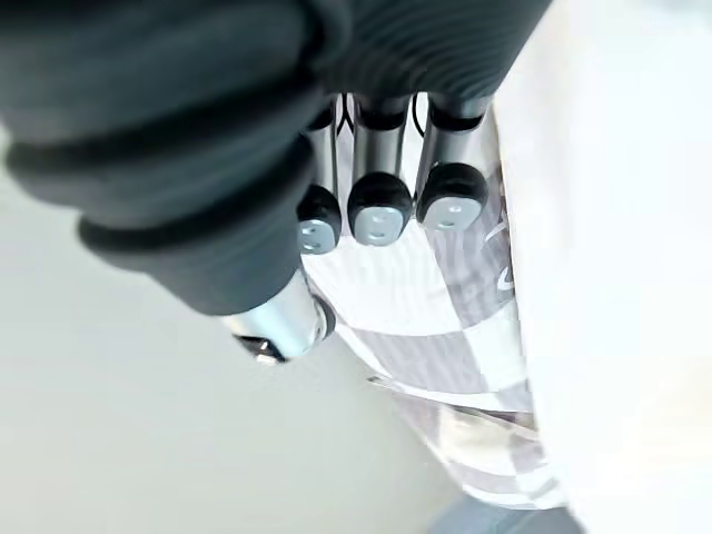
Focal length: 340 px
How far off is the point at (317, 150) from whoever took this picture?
about 10.9 cm
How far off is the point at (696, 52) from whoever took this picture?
about 17.1 cm
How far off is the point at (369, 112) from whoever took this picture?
about 11.1 cm
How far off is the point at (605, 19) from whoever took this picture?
about 16.3 cm
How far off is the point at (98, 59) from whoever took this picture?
about 3.9 cm
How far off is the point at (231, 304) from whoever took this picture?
about 9.4 cm
